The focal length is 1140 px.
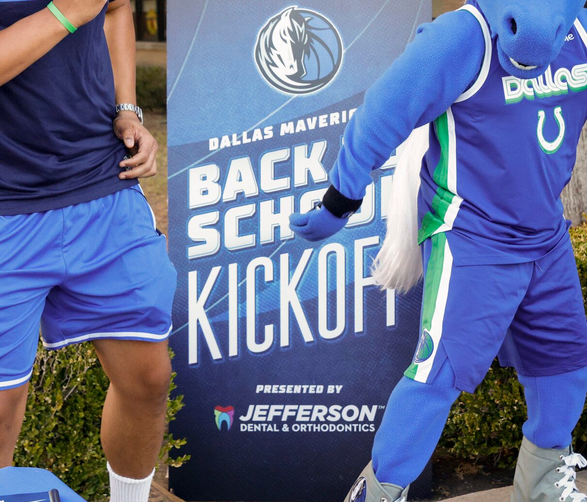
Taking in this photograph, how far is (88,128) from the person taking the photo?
280 centimetres

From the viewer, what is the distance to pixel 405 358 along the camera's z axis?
4.04 metres

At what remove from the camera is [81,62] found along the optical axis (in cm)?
277

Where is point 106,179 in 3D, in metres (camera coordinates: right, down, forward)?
(-0.46, -0.18, 2.84)

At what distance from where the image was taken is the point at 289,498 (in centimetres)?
413

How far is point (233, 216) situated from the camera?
12.9 feet

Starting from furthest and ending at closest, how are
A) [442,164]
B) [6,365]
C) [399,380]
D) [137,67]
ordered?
[137,67] > [399,380] > [442,164] > [6,365]

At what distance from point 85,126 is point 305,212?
984 millimetres

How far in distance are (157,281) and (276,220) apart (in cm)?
111

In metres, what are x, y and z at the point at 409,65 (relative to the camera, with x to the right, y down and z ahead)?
(0.31, -0.50, 3.02)

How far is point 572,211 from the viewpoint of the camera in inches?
294

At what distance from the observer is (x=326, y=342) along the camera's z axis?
13.2ft

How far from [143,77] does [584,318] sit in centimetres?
1911

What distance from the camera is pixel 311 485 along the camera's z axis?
4.11m

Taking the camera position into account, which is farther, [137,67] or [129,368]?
[137,67]

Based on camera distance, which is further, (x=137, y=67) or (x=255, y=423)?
(x=137, y=67)

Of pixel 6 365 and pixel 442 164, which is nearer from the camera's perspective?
pixel 6 365

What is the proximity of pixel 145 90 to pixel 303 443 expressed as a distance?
59.6 feet

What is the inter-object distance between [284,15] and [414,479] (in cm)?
162

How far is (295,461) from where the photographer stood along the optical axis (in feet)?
13.4

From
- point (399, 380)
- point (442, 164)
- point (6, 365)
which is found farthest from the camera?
point (399, 380)

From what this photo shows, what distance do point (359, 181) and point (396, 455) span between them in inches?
30.0

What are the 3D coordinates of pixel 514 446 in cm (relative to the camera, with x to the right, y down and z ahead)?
(82, 72, 421)
